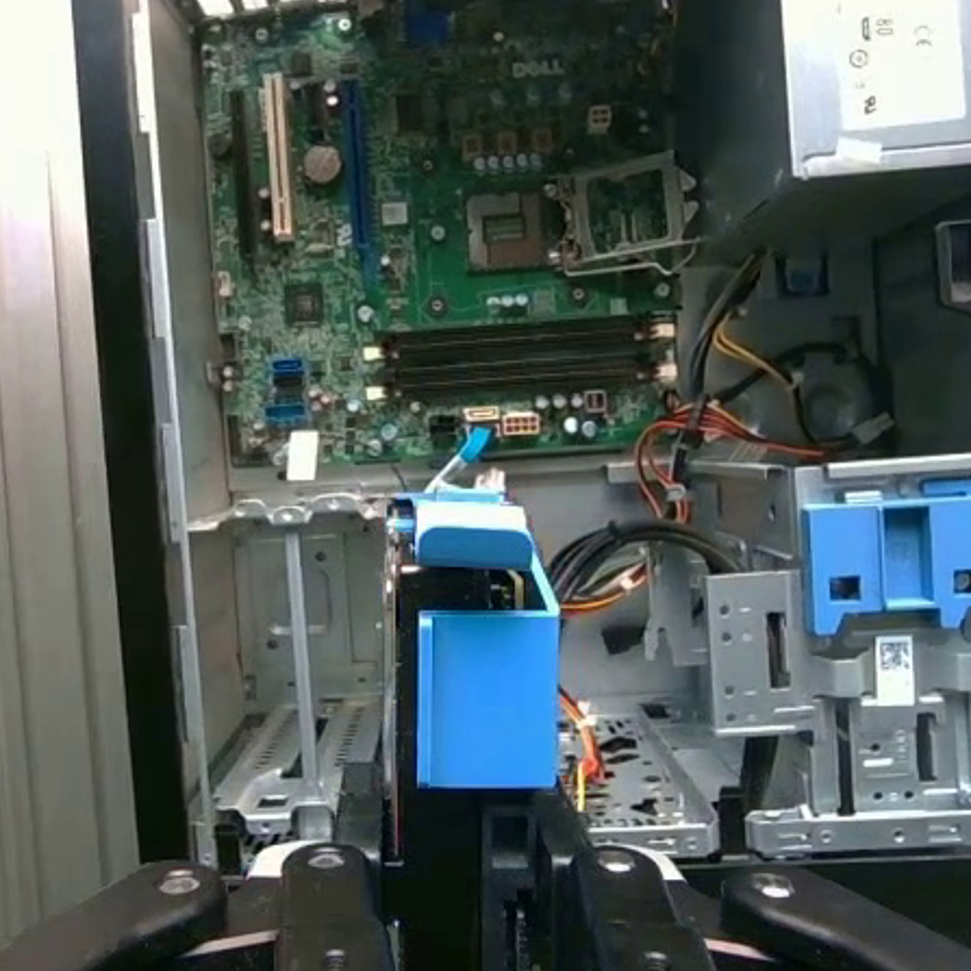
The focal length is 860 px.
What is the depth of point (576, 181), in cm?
44.9
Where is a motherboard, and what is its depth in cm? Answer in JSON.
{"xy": [450, 192], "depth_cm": 45.9}
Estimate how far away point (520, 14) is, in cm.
45.0
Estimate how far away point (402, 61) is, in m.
0.46
